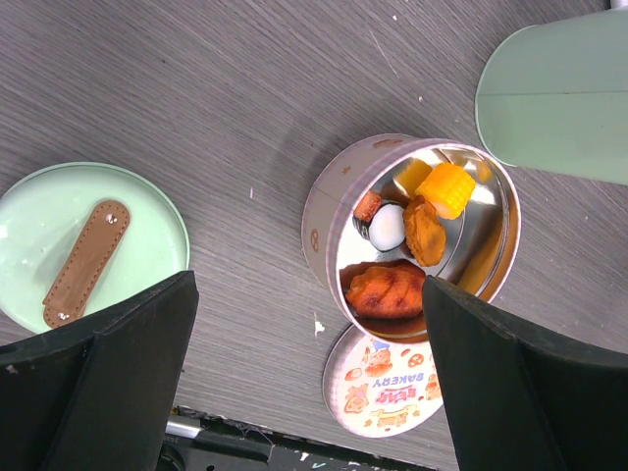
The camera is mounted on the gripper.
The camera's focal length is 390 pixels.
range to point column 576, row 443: 7 centimeters
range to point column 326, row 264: 23 centimeters
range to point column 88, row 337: 8 centimeters
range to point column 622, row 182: 23 centimeters
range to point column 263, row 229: 26 centimeters
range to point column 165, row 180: 23 centimeters
